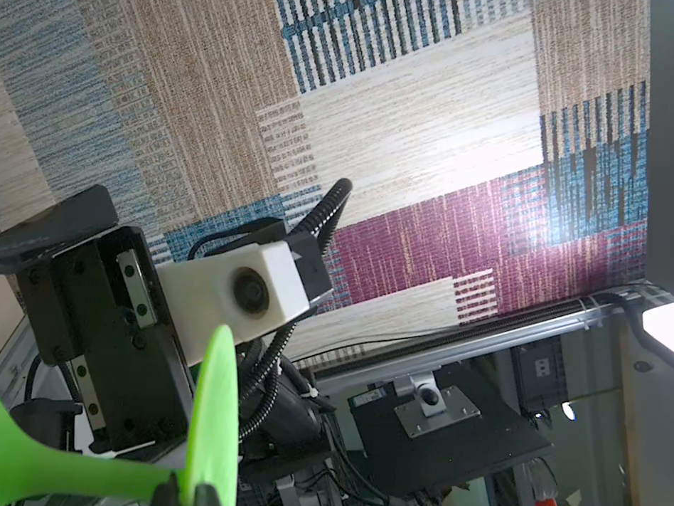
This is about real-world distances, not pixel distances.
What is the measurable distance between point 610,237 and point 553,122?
208 mm

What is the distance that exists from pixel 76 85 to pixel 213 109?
20.2 cm

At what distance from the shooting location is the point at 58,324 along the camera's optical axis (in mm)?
224

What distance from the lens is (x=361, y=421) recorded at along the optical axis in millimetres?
965

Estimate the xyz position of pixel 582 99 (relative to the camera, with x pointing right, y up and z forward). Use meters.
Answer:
(0.310, 0.196, 0.770)

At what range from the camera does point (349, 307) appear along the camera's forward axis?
0.841 m

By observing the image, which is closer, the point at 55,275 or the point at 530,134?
the point at 55,275

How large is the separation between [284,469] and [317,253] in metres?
0.415

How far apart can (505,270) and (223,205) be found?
45.6 cm

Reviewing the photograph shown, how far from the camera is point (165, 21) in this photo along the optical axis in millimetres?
604

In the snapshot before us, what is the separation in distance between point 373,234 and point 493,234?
17.9 centimetres

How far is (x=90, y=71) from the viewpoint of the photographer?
1.981ft

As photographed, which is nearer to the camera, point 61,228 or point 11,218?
point 61,228

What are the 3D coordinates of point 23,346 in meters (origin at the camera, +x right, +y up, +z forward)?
(-0.462, -0.133, 0.619)

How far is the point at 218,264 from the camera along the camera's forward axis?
21.2 centimetres

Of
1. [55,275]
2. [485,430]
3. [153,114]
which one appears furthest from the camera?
[485,430]

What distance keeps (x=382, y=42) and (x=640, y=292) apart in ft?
1.753

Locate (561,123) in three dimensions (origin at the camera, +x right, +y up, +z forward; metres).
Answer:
(0.288, 0.169, 0.779)

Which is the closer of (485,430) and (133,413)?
(133,413)

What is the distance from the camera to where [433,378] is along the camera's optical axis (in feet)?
2.957

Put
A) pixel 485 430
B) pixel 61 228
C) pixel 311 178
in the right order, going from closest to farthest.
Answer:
1. pixel 61 228
2. pixel 311 178
3. pixel 485 430

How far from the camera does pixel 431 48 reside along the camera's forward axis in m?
0.696

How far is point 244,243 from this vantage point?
219 mm
